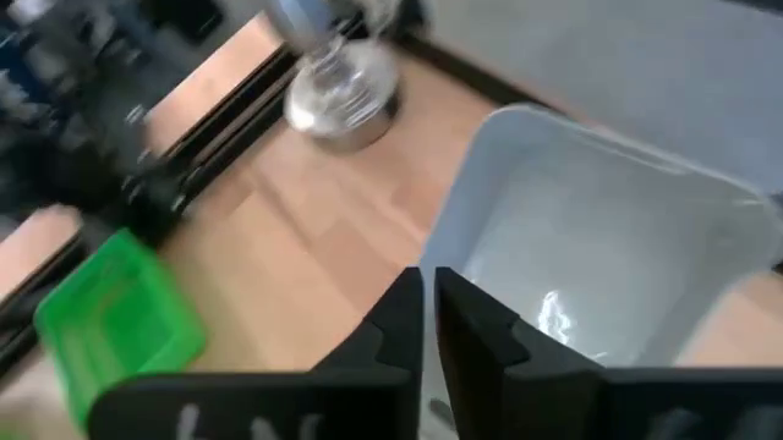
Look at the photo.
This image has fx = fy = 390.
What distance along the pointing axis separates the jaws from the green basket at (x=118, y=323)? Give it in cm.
25.3

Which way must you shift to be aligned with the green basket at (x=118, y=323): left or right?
left

